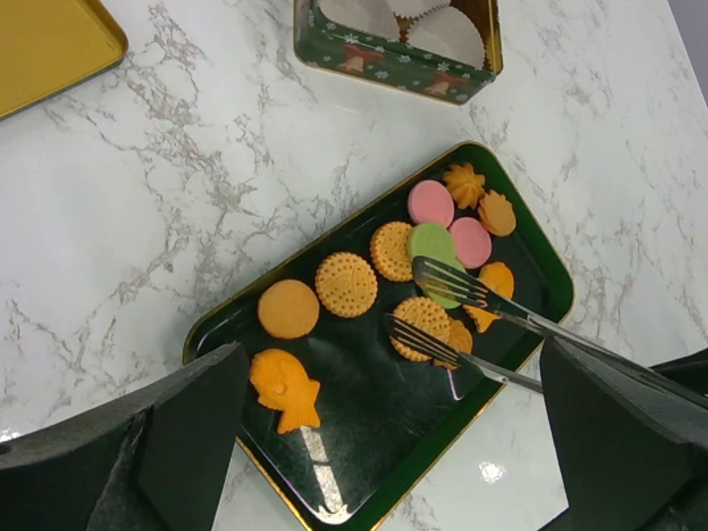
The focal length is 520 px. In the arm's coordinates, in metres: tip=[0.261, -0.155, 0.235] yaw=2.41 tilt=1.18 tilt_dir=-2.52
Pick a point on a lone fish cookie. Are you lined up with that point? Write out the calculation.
Lone fish cookie: pixel (283, 382)
Where the gripper would land if lowered straight down: (241, 393)
Error right in the image ≈ 0.024 m
Error up in the image ≈ 0.008 m
Image right, in the arm's axes = (cos(yaw), sin(yaw)) = (cos(2.41), sin(2.41)) = (-0.744, 0.668)
Image up, in the arm's axes = (-sin(yaw), cos(yaw)) = (-0.668, -0.744)
Move = error right * image right + error up * image up = 0.024 * (-0.744, 0.668) + 0.008 * (-0.668, -0.744) = (-0.023, 0.010) m
Target = tip + move = (0.261, -0.155) + (-0.023, 0.010) = (0.238, -0.145) m
Distance to move = sqrt((-0.023)^2 + 0.010^2) = 0.025 m
Lined up (within 0.02 m)? 0.025 >= 0.02, so no
